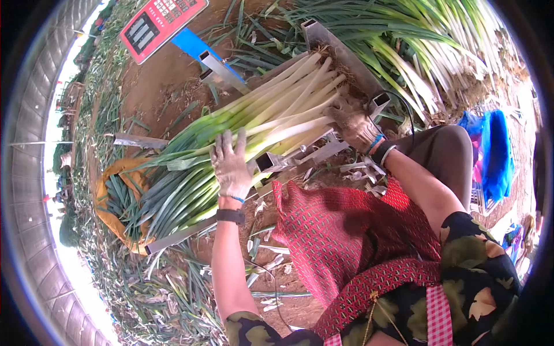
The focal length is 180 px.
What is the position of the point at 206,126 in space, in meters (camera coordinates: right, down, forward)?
(-0.230, -0.150, 0.537)

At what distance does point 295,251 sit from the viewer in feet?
1.079

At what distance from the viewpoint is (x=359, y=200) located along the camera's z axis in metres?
0.549

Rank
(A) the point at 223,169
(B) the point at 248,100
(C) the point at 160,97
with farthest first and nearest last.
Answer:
(C) the point at 160,97
(B) the point at 248,100
(A) the point at 223,169

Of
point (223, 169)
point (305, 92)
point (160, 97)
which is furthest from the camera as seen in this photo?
point (160, 97)

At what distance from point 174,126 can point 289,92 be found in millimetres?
922

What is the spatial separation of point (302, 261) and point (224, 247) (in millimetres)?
161

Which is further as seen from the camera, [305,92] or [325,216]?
[305,92]

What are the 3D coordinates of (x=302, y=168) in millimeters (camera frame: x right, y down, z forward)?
(71, -11, 490)

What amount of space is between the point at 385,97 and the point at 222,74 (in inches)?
14.94

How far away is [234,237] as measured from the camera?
0.342 m

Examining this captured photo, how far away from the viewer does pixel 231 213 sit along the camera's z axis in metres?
0.354

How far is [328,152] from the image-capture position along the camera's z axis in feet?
1.557

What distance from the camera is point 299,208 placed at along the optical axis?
0.341m

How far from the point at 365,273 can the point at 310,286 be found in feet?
0.574

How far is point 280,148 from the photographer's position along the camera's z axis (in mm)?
494

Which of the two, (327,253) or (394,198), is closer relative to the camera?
(327,253)

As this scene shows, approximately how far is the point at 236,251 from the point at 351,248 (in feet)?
0.782

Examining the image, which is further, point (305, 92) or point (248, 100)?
point (248, 100)

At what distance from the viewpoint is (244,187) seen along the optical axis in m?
0.393

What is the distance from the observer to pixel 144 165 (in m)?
0.558

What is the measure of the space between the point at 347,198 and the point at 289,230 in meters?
0.286

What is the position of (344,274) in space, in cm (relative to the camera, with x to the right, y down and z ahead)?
(14.6, 21.7, 31.3)
